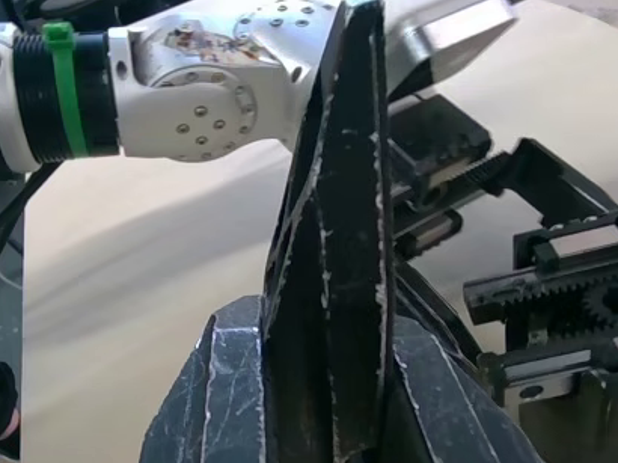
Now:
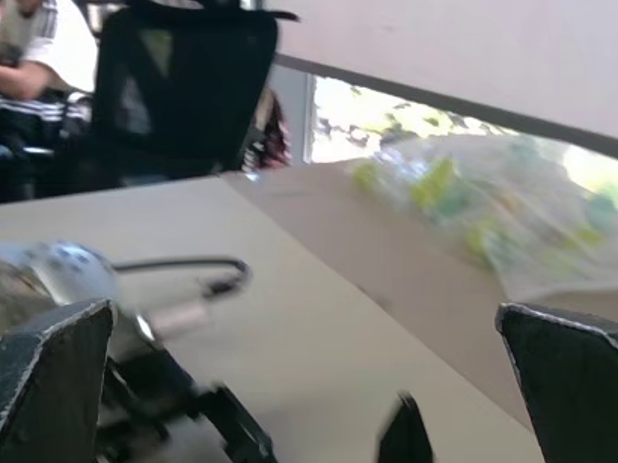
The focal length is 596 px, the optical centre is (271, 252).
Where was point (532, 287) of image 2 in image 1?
out of view
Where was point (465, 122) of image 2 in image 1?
out of view
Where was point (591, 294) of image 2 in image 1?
out of view
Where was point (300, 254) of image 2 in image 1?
out of view
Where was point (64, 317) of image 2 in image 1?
on the gripper
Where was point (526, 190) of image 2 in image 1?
out of view
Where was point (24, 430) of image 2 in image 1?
on the gripper
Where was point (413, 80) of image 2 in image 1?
out of view
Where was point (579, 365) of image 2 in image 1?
on the gripper
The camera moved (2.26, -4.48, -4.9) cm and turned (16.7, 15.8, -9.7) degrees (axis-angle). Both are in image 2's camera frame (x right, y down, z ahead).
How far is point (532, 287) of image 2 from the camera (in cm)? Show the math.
Same point in image 1: out of view, so can't triangulate
Depth by eye ≈ 48.5 cm
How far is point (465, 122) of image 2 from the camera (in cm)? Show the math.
Same point in image 1: out of view, so can't triangulate
Depth by eye ≈ 108.4 cm
